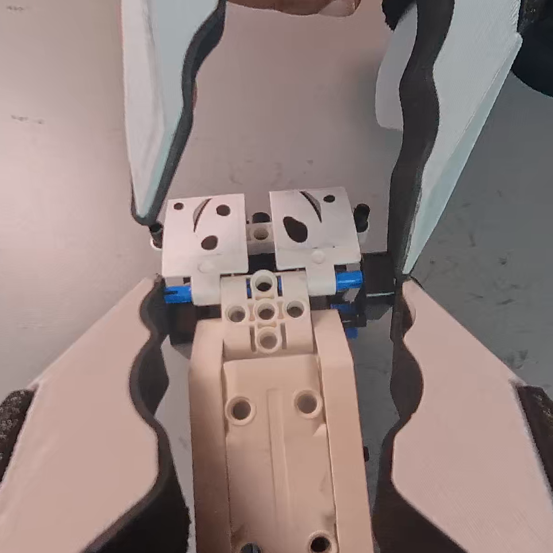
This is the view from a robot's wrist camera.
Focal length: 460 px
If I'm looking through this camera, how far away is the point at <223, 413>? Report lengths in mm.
It's 110 mm away.
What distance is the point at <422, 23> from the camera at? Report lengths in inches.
I'd estimate 5.0 in.
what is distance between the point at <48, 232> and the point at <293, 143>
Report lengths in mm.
Straight line: 127 mm.
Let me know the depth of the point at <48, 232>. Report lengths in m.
Looks like 0.227 m.
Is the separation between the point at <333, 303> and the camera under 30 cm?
Yep
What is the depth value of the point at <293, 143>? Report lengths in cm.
Estimated at 24.2 cm.
